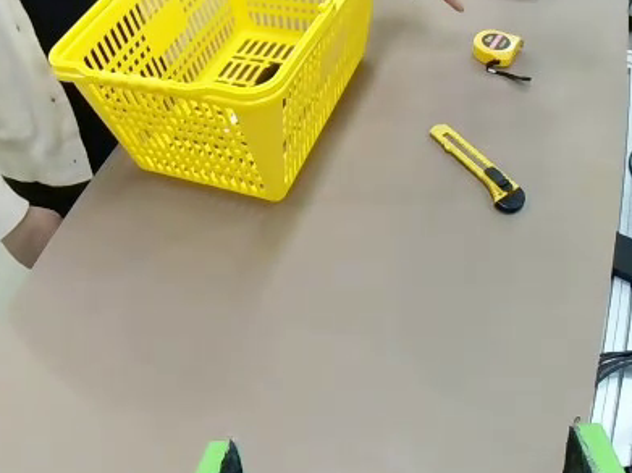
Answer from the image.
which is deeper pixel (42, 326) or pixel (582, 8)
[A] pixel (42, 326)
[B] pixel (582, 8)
[B]

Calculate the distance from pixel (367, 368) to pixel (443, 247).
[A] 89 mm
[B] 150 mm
[B]

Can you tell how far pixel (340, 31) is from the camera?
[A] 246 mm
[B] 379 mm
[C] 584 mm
[C]

